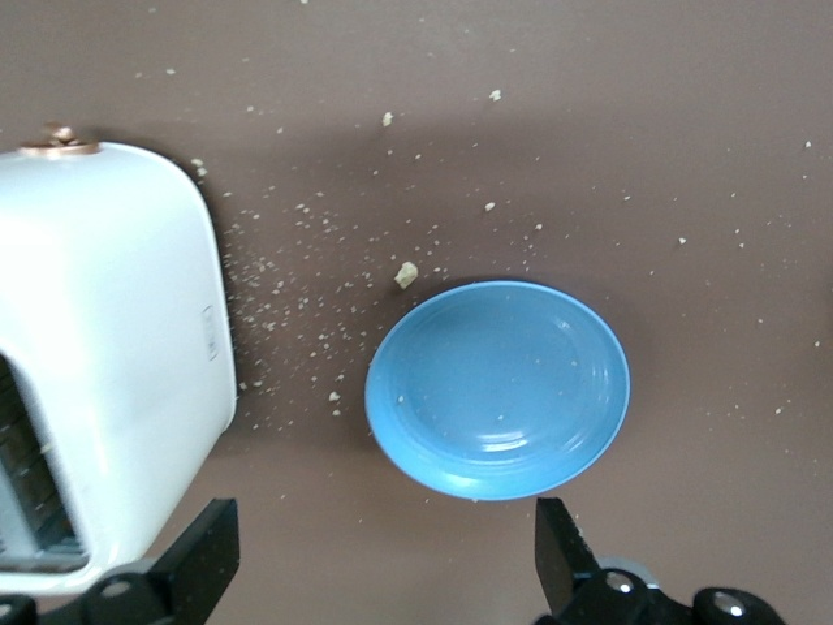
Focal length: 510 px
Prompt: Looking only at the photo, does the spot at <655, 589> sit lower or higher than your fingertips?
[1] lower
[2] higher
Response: [1]

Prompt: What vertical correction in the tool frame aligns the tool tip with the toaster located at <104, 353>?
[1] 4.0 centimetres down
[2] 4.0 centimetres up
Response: [2]

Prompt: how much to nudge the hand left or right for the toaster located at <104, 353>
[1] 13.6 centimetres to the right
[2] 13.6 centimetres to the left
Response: [2]

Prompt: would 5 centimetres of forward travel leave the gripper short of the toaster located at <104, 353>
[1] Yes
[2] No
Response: [1]

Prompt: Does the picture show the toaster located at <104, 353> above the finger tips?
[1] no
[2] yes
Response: [2]

